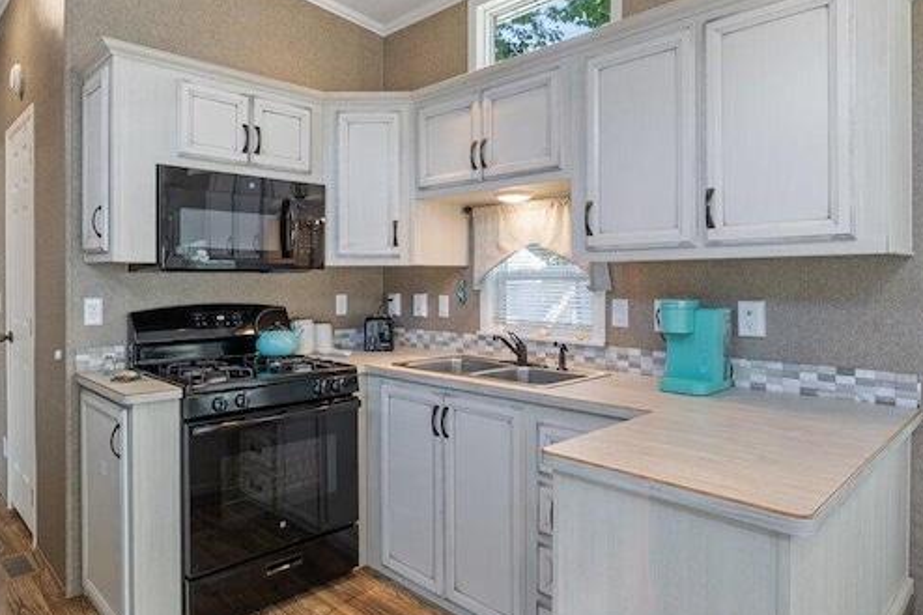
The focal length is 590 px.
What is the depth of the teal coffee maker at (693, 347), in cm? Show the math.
Edge pixels: (693, 300), (693, 396)
Real size ≈ 32.9 cm
Size in the image = 396 − 300 = 96 px
Depth = focal length × real size ÷ size in the image = 590 × 32.9 ÷ 96 = 202.2 cm
